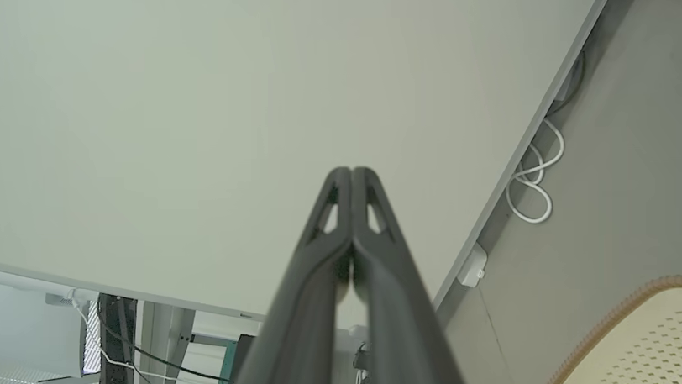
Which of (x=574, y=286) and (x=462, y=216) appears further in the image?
(x=462, y=216)

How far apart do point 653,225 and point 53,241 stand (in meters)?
1.082

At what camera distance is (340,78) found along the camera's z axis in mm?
696

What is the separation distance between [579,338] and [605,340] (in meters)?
0.245

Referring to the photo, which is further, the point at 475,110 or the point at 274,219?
the point at 274,219

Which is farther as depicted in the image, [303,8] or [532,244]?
[532,244]

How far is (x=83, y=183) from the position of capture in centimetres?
79.8

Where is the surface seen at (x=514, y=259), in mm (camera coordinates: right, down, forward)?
(359, 139, 852)

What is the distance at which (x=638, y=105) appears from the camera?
2.008 feet

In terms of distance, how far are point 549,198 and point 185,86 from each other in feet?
2.288

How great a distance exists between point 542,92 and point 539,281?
0.350 metres

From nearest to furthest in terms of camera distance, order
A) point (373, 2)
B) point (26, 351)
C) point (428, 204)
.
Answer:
point (373, 2), point (428, 204), point (26, 351)

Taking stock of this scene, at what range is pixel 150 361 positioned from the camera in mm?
1272

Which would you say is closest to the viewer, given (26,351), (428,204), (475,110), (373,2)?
(373,2)

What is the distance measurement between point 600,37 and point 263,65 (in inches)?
24.21

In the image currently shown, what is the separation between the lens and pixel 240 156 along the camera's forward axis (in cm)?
77.5

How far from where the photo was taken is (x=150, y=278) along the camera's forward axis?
3.063ft

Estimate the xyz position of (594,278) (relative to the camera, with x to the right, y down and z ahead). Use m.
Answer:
(0.401, 0.137, 0.643)

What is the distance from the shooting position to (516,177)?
2.882 ft

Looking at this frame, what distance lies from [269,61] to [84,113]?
0.340 meters

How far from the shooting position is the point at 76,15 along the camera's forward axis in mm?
628

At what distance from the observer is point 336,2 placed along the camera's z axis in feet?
2.062

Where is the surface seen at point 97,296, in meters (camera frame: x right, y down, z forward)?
(-0.636, 0.272, 1.111)
